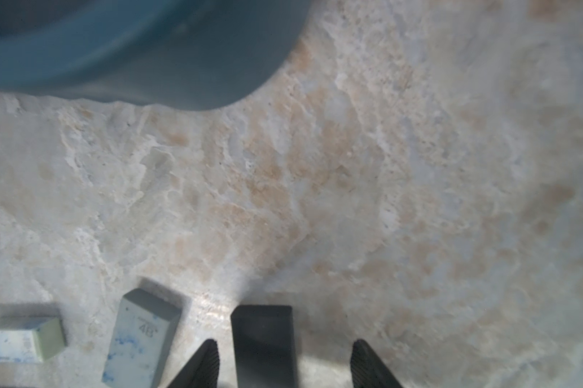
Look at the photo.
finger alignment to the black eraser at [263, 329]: left: 1 cm, up: 1 cm
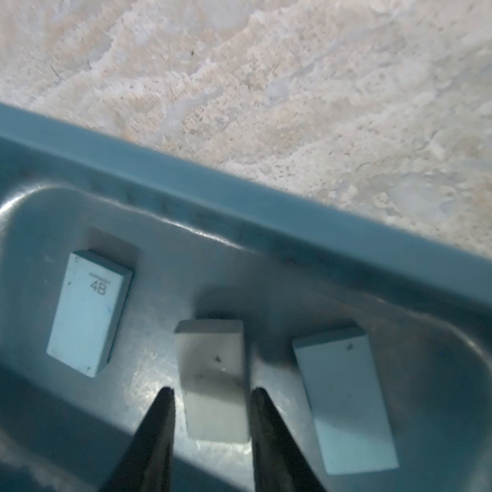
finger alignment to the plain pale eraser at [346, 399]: right: 4 cm, up: 0 cm
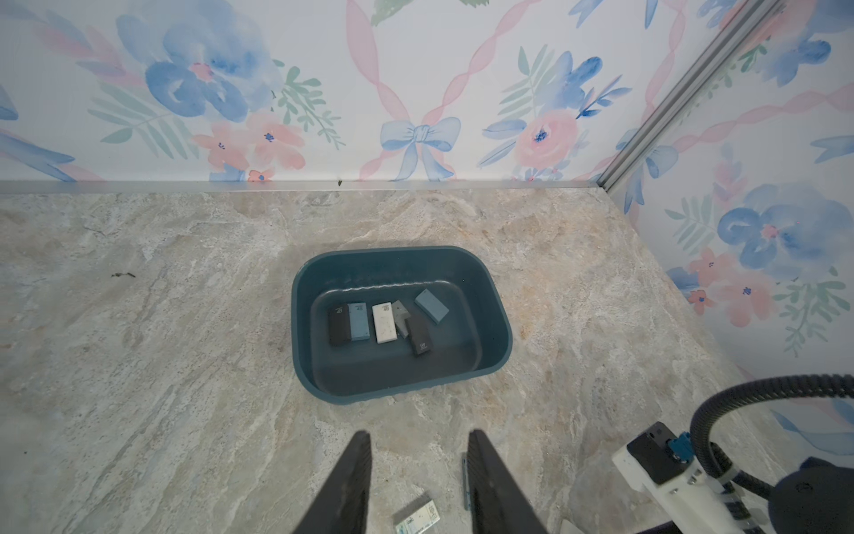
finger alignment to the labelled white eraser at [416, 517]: left: 0 cm, down: 24 cm
